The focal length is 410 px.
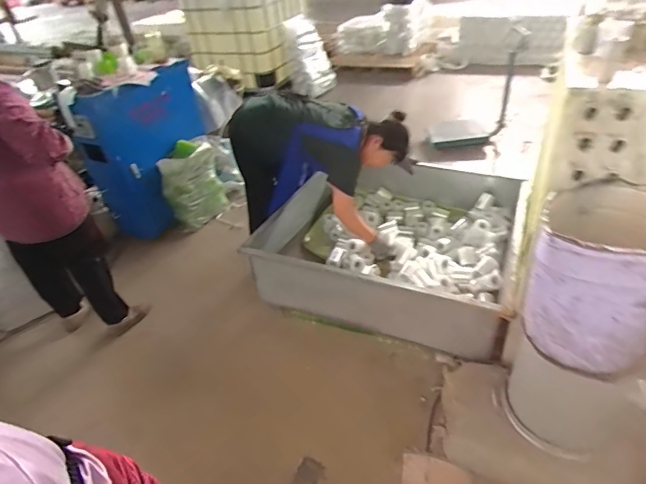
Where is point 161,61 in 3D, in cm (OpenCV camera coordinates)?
(-73.2, -81.9, 186.8)

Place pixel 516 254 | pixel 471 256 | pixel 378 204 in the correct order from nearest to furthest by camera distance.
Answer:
1. pixel 516 254
2. pixel 471 256
3. pixel 378 204

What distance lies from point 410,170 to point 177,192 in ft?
3.89

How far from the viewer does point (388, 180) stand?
218.7cm

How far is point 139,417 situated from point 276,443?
0.46m

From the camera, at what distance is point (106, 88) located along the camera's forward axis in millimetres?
1599

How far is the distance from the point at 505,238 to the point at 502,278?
26.3 cm

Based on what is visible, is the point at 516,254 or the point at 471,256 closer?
the point at 516,254

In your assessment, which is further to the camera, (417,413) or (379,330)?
(379,330)

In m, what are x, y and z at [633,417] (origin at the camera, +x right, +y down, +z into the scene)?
(0.938, 0.530, 1.244)

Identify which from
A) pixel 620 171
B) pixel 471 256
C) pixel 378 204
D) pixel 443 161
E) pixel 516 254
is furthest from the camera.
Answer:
pixel 443 161

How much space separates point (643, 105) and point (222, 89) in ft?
7.31

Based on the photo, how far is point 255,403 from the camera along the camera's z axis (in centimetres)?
142.1

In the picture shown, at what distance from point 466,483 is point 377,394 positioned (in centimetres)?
37.4

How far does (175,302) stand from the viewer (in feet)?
5.80

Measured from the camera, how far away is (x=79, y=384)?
1664 millimetres

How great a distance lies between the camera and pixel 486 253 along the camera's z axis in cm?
180.0

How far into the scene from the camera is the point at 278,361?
148.8cm

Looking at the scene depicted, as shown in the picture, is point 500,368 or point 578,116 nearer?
point 578,116

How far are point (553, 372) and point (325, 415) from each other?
0.74 meters

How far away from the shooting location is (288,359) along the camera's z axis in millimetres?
1493

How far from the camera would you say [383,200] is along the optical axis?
2.19 m

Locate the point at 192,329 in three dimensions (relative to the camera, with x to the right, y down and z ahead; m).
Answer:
(-0.542, 0.365, 1.714)
